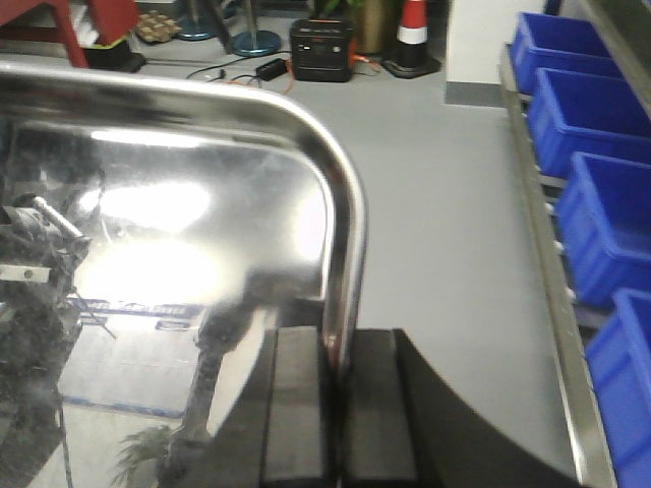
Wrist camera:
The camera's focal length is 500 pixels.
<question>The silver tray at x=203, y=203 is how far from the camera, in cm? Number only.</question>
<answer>18.0</answer>
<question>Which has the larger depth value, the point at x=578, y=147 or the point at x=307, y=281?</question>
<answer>point at x=578, y=147</answer>
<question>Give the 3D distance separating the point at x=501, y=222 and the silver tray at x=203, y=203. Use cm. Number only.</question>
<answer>167.3</answer>
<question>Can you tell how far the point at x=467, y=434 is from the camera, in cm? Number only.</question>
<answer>7.8</answer>
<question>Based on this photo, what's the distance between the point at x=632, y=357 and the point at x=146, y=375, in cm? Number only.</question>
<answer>84.6</answer>
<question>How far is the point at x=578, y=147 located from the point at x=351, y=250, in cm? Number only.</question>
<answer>126.3</answer>
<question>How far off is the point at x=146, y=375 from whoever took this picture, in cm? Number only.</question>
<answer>15.5</answer>
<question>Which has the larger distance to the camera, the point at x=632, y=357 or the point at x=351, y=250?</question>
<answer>point at x=632, y=357</answer>
